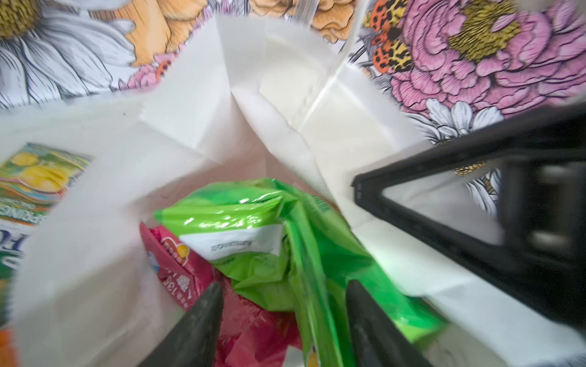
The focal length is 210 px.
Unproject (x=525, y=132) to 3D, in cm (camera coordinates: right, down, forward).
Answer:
(7.7, -1.6, 7.1)

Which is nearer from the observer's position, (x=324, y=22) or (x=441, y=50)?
(x=441, y=50)

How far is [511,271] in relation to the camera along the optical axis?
7.8 centimetres

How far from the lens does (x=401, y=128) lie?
0.102 metres

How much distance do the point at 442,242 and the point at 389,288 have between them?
38mm

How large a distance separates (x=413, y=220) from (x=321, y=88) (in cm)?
7.7

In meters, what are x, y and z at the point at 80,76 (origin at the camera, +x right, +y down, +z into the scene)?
(-0.388, -0.183, 0.354)

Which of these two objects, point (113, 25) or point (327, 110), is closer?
point (327, 110)

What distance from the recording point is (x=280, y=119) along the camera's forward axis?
0.128 m

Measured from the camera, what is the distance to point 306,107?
0.119 metres

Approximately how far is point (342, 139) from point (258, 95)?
2.31 inches

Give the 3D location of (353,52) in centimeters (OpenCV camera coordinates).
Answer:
(15.5, -31.2, 52.1)

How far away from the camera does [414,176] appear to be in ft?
0.315

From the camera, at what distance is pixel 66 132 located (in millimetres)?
321

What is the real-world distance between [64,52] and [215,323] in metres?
0.489

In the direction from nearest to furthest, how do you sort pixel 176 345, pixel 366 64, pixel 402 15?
pixel 176 345, pixel 402 15, pixel 366 64

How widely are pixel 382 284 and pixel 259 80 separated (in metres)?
0.130

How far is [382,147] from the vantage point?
0.106 m

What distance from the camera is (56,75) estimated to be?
33.3cm

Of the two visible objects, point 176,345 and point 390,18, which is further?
point 390,18

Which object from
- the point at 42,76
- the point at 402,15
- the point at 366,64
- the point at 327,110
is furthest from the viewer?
the point at 366,64

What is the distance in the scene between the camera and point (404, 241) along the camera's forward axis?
10.8 cm

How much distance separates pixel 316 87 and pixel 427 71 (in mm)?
452
